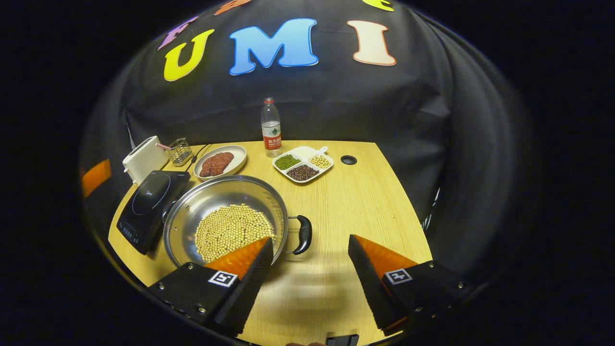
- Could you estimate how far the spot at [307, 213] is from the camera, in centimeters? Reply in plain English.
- In this image, the depth of the spot at [307, 213] is roughly 33.5 cm.
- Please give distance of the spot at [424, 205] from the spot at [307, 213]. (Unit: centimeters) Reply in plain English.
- The real-world distance between the spot at [424, 205] and the spot at [307, 213] is approximately 70.9 cm.
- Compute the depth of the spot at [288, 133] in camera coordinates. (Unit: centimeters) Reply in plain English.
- The camera sees the spot at [288, 133] at a depth of 61.1 cm.
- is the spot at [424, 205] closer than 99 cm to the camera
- Yep
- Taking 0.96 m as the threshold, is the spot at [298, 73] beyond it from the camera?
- Nope
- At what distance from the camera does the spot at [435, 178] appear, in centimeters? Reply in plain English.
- The spot at [435, 178] lies at roughly 55.9 cm from the camera.
